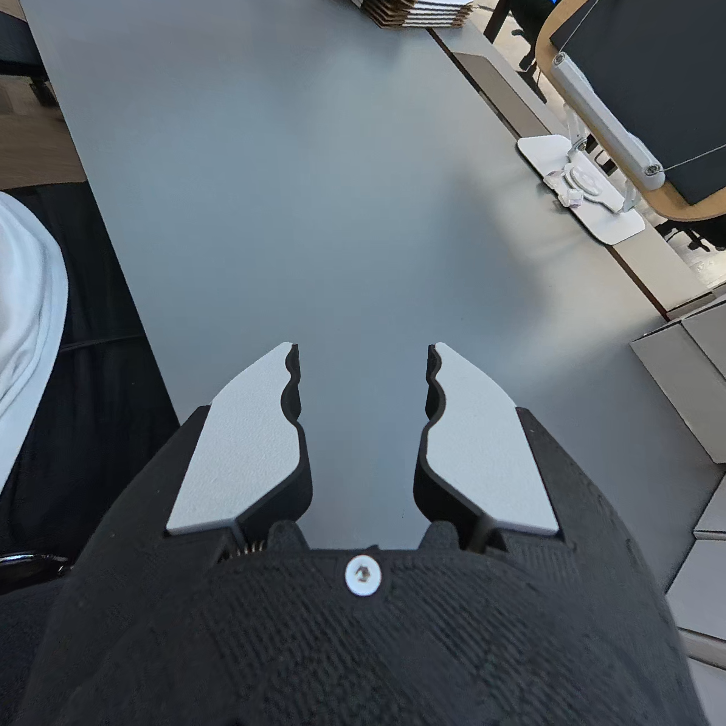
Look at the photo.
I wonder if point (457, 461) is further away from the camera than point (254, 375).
No
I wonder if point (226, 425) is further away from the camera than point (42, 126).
No
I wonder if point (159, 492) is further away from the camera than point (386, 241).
No
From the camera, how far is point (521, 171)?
463 millimetres
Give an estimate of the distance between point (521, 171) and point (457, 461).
546 millimetres
